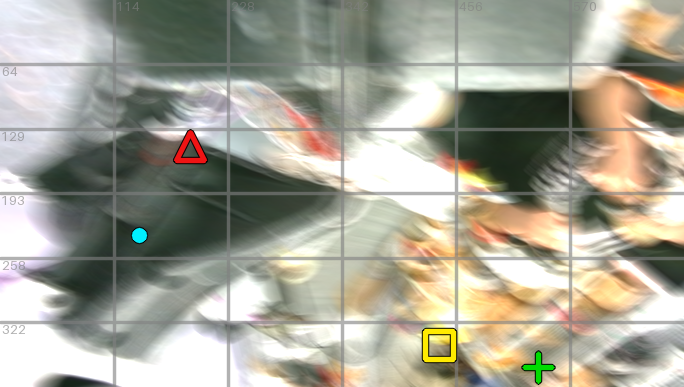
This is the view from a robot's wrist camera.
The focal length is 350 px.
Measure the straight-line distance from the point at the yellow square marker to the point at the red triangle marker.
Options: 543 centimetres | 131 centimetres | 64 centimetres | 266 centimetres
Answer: 543 centimetres
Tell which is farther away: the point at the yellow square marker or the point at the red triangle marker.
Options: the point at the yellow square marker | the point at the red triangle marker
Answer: the point at the yellow square marker
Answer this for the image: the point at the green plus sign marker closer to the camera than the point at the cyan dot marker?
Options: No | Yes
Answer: No
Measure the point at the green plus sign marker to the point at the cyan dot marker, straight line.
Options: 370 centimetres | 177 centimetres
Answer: 370 centimetres
